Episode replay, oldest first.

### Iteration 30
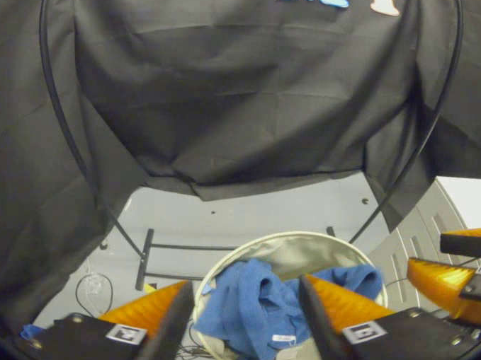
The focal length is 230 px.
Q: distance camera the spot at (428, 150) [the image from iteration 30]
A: 82.5cm

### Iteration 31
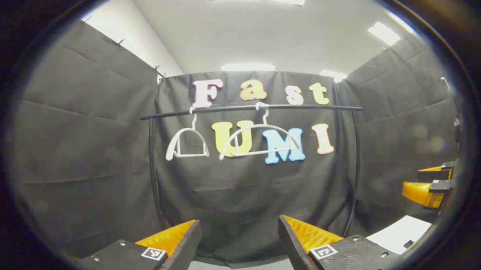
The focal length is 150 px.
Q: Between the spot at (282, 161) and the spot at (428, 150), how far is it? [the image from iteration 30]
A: 80.2cm
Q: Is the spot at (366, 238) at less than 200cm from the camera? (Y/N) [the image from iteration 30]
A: Y
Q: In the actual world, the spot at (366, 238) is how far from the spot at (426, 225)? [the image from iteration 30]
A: 55.0cm
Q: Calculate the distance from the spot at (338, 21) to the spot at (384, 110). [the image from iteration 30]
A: 61.9cm
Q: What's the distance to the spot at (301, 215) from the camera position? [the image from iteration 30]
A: 115.3cm
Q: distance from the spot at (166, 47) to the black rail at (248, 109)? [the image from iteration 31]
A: 295.3cm
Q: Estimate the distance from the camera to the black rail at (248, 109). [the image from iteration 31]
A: 57.8cm
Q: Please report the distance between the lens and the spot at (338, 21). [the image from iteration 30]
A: 70.2cm
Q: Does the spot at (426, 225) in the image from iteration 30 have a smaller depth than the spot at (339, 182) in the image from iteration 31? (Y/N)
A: Y
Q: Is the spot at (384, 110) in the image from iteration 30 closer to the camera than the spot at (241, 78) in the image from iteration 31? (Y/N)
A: Y
